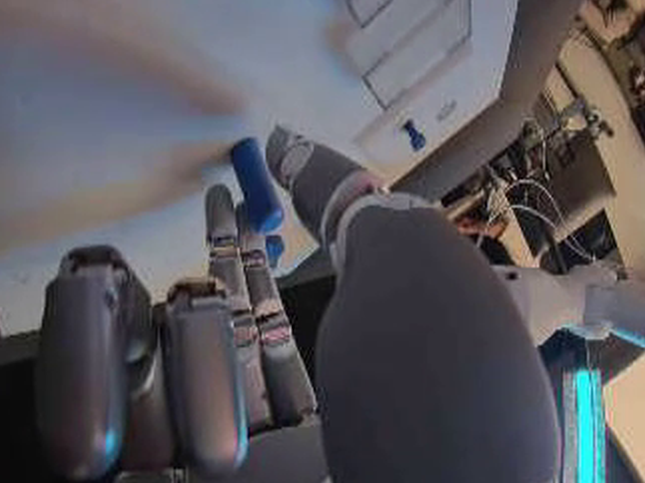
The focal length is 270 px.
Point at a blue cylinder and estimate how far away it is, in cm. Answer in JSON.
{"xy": [264, 208], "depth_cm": 12.4}
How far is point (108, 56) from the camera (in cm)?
6.5
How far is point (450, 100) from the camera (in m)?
0.218
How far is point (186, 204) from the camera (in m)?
0.160
